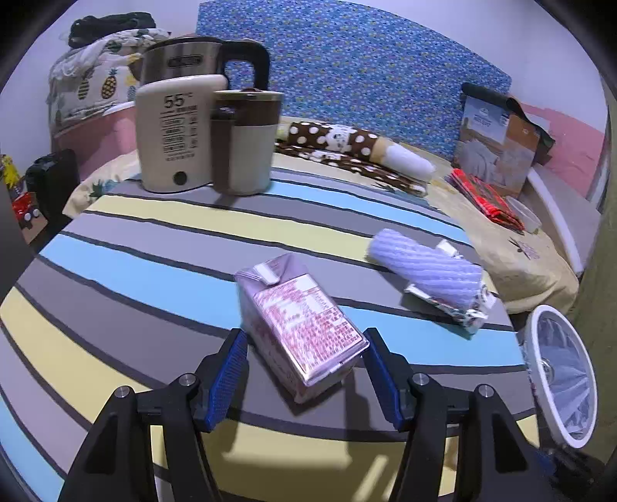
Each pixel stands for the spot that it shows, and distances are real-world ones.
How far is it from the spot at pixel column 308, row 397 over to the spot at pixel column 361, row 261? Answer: ~5.9 inches
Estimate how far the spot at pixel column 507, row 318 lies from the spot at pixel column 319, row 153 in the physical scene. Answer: ~25.0 inches
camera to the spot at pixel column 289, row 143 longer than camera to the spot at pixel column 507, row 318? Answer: yes
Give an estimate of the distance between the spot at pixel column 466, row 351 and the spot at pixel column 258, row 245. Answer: ~8.5 inches
